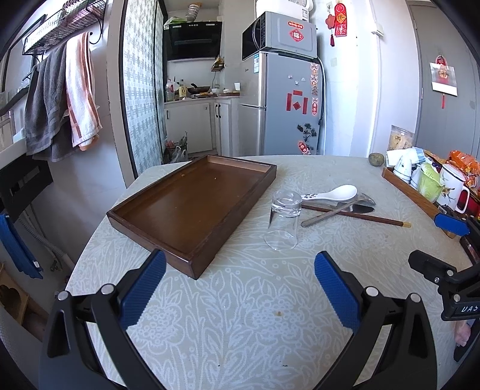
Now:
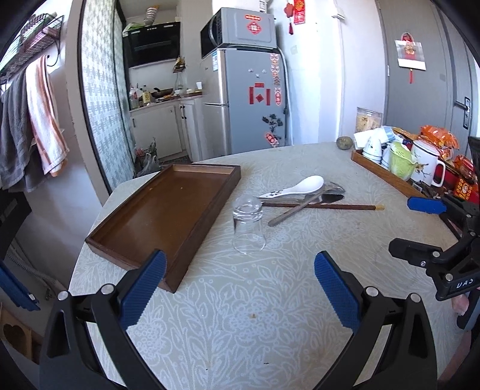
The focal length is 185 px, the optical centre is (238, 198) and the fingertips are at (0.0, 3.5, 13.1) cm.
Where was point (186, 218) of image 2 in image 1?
[218, 208]
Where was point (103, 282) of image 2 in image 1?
[117, 259]
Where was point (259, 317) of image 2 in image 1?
[285, 315]
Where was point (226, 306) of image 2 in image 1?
[251, 300]
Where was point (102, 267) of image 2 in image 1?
[120, 243]
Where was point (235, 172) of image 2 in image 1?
[270, 171]
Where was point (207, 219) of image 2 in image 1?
[239, 211]
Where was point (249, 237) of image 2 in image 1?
[281, 234]
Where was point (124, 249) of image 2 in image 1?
[148, 228]
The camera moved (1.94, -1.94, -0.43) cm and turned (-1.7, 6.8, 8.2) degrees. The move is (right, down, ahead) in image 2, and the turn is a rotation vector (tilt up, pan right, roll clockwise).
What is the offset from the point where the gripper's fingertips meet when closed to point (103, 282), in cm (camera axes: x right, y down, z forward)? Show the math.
Same point in image 1: (117, 259)
Lens distortion: too large to triangulate
Depth ≈ 18.2 cm
Right of the camera ≈ -18.6 cm
Down from the camera ≈ 11.5 cm
From the fingertips = (right, down, depth) − fingertips = (-18.6, 11.5, 18.2) − (0.0, 3.5, 13.1) = (-18.6, 8.0, 5.1) cm
Is that point where the fingertips would close? no
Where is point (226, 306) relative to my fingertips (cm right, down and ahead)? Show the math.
Same point in image 1: (251, 300)
Lens distortion: too large to triangulate
Depth ≈ 16.6 cm
Right of the camera ≈ -1.3 cm
Down from the camera ≈ 11.1 cm
From the fingertips = (right, down, depth) − fingertips = (-1.3, 11.1, 16.6) − (0.0, 3.5, 13.1) = (-1.3, 7.6, 3.5) cm
Is that point where the fingertips would close? no
